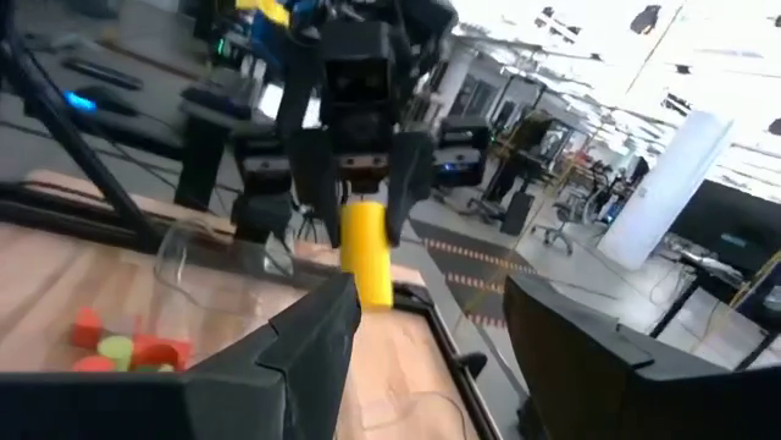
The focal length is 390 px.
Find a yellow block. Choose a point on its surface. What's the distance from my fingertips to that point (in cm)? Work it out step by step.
Where the fingertips would meet: at (436, 289), depth ≈ 10.9 cm
Yellow block: at (364, 238), depth ≈ 22.7 cm
Forward = object depth − fingertip depth = 22.7 − 10.9 = 11.8 cm
Right of the fingertips ≈ -3.0 cm
Down from the fingertips ≈ -0.9 cm
Straight-line distance = √(forward² + right² + down²) = √(11.8² + (-3.0)² + (-0.9)²) = 12.2 cm
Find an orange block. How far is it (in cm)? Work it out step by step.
Location: (88, 325)
Edges: (82, 346), (91, 309)
Size in the image = √((91 − 82)² + (346 − 309)²) = 38 px
Actual size ≈ 4.0 cm
Distance = focal length × actual size ÷ size in the image = 390 × 4.0 ÷ 38 = 41.1 cm
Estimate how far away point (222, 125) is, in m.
0.894
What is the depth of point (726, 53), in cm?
385.5
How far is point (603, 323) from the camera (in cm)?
7.4
